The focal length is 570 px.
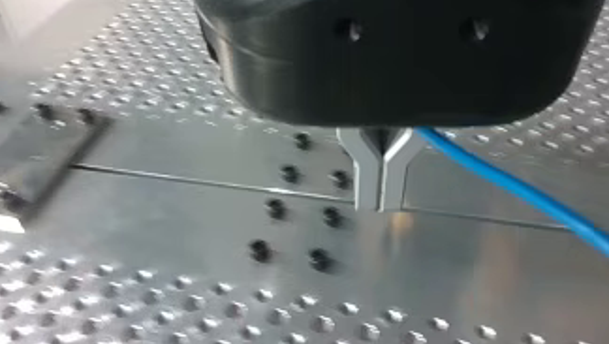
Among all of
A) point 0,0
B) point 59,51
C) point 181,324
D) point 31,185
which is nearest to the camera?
point 181,324

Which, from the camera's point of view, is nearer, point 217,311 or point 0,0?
point 217,311

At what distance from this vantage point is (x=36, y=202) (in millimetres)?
322

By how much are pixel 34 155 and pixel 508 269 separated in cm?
27.5

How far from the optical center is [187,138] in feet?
1.189

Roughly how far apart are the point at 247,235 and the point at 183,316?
5.4cm

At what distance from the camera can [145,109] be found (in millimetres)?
388

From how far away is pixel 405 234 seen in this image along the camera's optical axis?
0.290 metres

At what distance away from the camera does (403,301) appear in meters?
0.258

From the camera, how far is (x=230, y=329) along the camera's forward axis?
0.830 ft

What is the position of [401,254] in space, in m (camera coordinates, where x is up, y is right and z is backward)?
(-0.041, 0.048, -0.280)

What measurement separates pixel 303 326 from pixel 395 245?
64 millimetres

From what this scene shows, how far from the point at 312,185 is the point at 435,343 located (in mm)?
116

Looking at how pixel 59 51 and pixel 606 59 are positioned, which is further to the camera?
pixel 59 51

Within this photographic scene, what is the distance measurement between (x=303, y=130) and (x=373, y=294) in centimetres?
13.3

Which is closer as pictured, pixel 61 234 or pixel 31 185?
pixel 61 234

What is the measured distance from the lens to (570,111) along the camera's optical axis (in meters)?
0.363

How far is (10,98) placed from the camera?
0.407m

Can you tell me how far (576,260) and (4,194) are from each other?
29.9 centimetres

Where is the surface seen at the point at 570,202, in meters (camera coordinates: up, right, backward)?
(-0.016, 0.143, -0.300)

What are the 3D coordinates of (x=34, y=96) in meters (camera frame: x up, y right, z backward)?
(0.052, -0.186, -0.407)

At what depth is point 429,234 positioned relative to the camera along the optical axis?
0.289 meters

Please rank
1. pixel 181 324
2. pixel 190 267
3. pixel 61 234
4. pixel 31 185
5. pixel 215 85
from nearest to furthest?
1. pixel 181 324
2. pixel 190 267
3. pixel 61 234
4. pixel 31 185
5. pixel 215 85
